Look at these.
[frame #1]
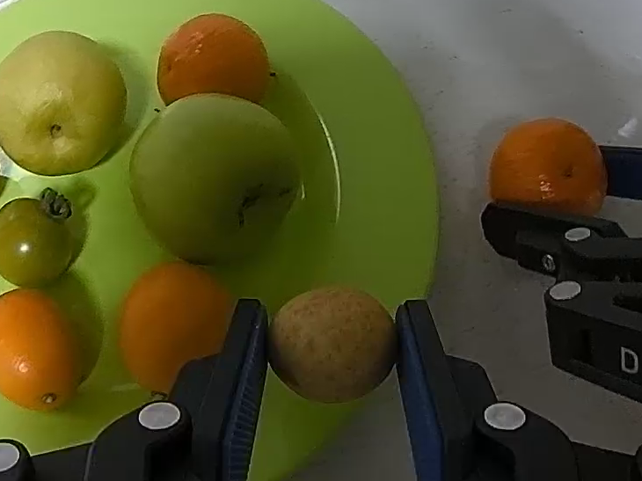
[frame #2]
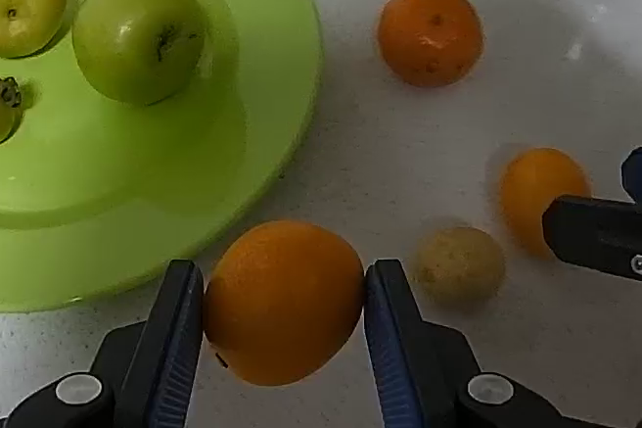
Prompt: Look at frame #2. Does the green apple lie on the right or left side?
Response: left

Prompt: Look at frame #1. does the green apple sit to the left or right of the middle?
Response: left

